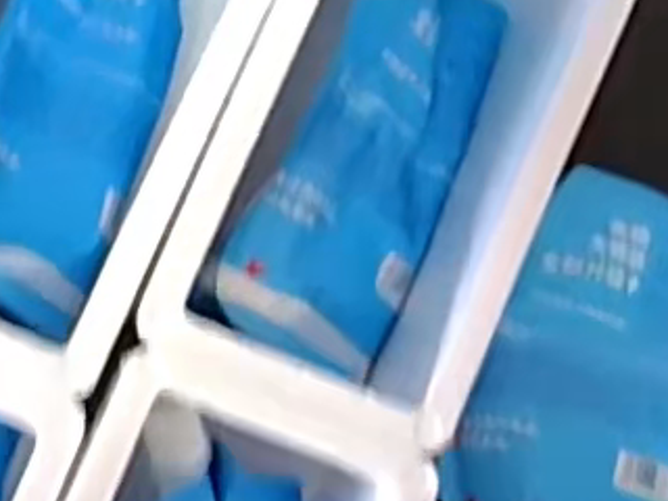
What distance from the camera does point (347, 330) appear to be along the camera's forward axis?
19.98 inches

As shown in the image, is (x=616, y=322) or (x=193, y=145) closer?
(x=193, y=145)

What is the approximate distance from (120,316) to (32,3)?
133 mm

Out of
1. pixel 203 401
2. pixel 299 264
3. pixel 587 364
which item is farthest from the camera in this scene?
pixel 587 364

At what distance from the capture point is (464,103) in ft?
1.81

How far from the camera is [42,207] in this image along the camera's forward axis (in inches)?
18.94

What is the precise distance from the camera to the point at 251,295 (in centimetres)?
46.8

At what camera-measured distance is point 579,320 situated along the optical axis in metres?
0.57

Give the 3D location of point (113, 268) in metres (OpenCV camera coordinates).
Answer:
(-0.080, 0.006, 0.428)

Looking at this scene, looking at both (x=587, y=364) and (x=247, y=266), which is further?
(x=587, y=364)

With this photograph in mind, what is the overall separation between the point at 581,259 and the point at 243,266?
0.622 ft

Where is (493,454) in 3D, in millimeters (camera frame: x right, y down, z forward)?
(73, 93, 543)

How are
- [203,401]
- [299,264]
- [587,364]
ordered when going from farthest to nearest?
[587,364], [299,264], [203,401]

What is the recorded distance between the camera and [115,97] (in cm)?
50.6

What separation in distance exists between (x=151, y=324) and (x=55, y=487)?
6.8 centimetres

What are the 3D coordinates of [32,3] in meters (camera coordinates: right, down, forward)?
(-0.118, -0.097, 0.467)

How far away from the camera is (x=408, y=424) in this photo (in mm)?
440

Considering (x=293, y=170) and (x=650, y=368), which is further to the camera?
(x=650, y=368)

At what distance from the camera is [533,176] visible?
17.99 inches

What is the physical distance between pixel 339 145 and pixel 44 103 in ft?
0.40

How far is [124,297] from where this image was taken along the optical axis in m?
0.43

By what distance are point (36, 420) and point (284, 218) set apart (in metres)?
0.13

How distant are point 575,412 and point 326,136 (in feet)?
0.60
